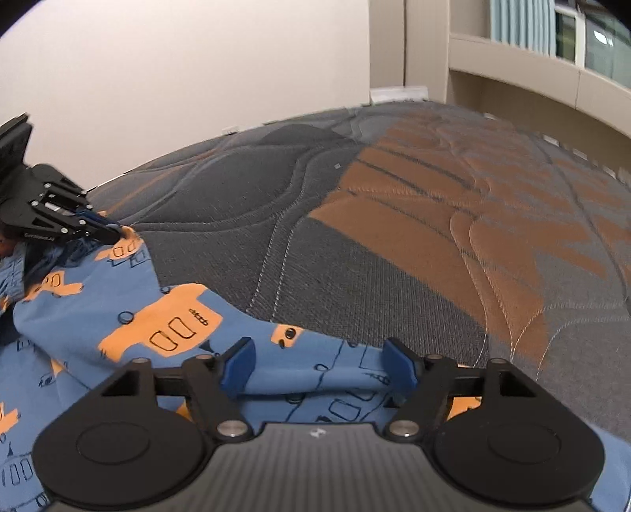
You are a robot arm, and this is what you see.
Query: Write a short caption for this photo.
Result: Robot grippers handle a blue patterned cloth on a grey and brown quilted surface.
Query: Give the depth of the mattress located at <394, 236> relative to the camera. Answer in centimeters.
Result: 24.9 cm
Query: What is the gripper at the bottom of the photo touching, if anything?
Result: Its blue-tipped fingers are at a piece of blue fabric with an orange and black pattern.
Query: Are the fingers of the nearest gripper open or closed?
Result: They are open, with a clear gap between the two fingertips.
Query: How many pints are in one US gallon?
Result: 8 pints
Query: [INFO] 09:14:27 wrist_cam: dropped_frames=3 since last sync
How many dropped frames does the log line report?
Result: The log line reports 3 dropped frames.
Query: Can you see whether the spot at pixel <108, 327> or the point located at <308, 387> is farther from the camera?
Result: The spot at pixel <108, 327>
